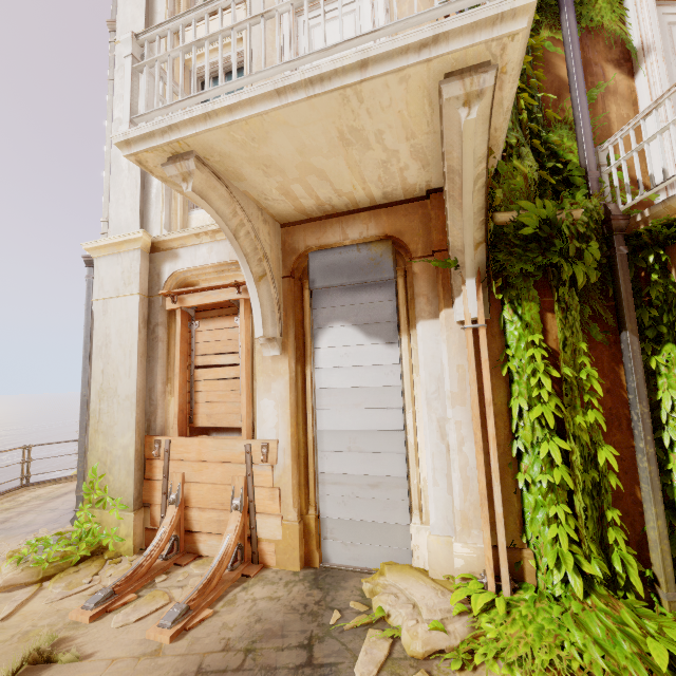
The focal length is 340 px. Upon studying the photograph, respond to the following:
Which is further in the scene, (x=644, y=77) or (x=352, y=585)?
(x=644, y=77)

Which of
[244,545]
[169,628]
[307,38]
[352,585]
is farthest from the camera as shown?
[244,545]

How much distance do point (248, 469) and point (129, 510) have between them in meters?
1.99

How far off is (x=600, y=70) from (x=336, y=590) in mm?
7450

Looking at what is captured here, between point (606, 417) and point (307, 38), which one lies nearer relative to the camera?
point (307, 38)

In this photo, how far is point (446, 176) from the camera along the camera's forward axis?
323 centimetres

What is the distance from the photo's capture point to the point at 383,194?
4137 mm

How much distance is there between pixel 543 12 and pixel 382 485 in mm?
6697

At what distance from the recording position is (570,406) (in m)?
3.53

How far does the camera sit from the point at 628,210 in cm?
415

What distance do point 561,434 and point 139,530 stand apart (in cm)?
571

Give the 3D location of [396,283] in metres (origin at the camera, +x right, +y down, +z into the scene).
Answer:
(0.76, -0.70, 4.38)

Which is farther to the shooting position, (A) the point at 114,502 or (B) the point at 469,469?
(A) the point at 114,502

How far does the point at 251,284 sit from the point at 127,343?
2475 mm

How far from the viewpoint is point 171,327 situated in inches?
214

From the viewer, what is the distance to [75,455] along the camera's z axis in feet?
189

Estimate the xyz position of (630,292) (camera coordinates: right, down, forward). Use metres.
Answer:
(3.20, -0.50, 3.71)

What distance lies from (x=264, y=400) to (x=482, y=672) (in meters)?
3.41

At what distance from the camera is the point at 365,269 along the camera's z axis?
176 inches

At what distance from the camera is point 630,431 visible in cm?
397

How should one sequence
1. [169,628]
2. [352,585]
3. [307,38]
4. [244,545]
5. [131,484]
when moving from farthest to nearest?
[131,484] > [244,545] > [352,585] > [169,628] > [307,38]

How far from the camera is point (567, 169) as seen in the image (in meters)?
4.15

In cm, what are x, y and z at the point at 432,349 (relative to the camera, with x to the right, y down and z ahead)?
(112, 13, 401)
